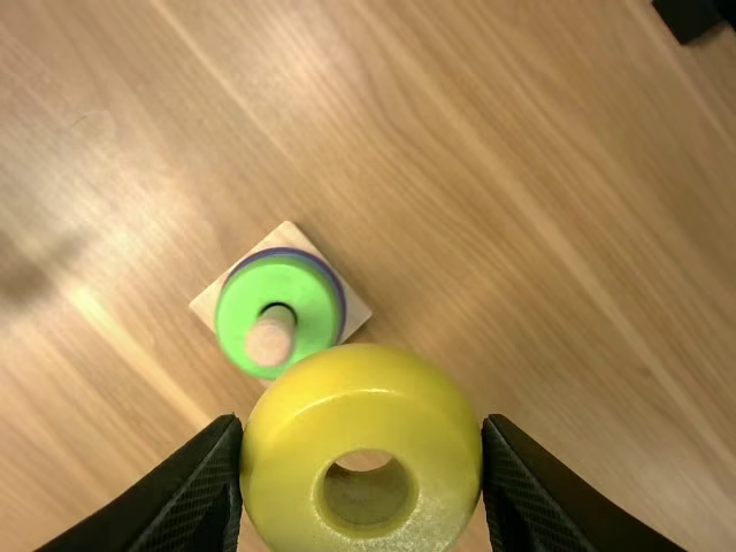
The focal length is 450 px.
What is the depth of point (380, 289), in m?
0.317
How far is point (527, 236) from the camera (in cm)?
33.4
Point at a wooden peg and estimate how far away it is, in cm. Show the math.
Pixel: (273, 336)
Edges: (254, 323), (293, 350)
Span in pixels = √((293 - 254)² + (350 - 323)²) = 47 px
True span ≈ 1.6 cm
Distance = focal length · true span / span in pixels = 450 · 1.6 / 47 = 15.3 cm
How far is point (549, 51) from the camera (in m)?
0.335
